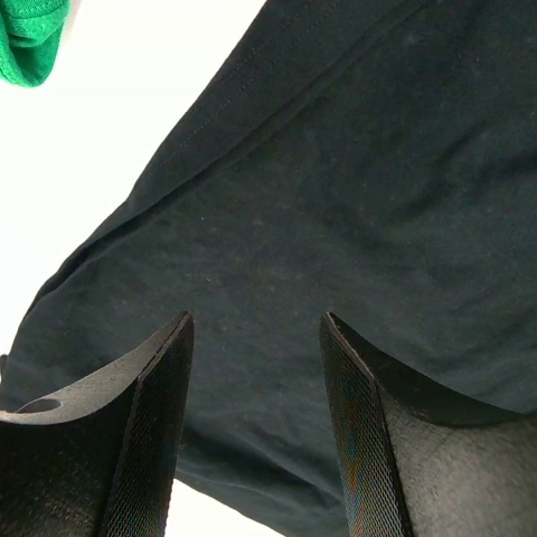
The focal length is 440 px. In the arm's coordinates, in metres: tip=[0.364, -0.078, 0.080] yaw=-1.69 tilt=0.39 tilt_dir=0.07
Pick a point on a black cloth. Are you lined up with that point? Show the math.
Black cloth: at (402, 167)
Going straight down, the gripper lands at: (268, 239)
Gap right in the picture ≈ 0.057 m
Gap up in the picture ≈ 0.037 m
Picture right, in the arm's axes = (cos(yaw), sin(yaw)) = (cos(-1.69), sin(-1.69)) = (-0.119, -0.993)
Picture up, in the arm's axes = (-sin(yaw), cos(yaw)) = (0.993, -0.119)
Move = gap right × picture right + gap up × picture up = 0.057 × (-0.119, -0.993) + 0.037 × (0.993, -0.119) = (0.030, -0.061) m
Target = tip + move = (0.364, -0.078) + (0.030, -0.061) = (0.394, -0.139) m
Length of the move = √(0.030² + (-0.061)²) = 0.068 m
Lined up (within 0.02 m)? 0.068 ≥ 0.02, so no
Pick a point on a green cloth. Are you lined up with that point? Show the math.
Green cloth: at (9, 34)
Going straight down, the gripper lands at: (268, 239)
Gap right in the picture ≈ -0.089 m
Gap up in the picture ≈ 0.087 m
Picture right, in the arm's axes = (cos(yaw), sin(yaw)) = (cos(-1.69), sin(-1.69)) = (-0.119, -0.993)
Picture up, in the arm's axes = (-sin(yaw), cos(yaw)) = (0.993, -0.119)
Move = gap right × picture right + gap up × picture up = -0.089 × (-0.119, -0.993) + 0.087 × (0.993, -0.119) = (0.097, 0.078) m
Target = tip + move = (0.364, -0.078) + (0.097, 0.078) = (0.461, 0.000) m
Length of the move = √(0.097² + 0.078²) = 0.124 m
Lined up (within 0.02 m)? 0.124 ≥ 0.02, so no
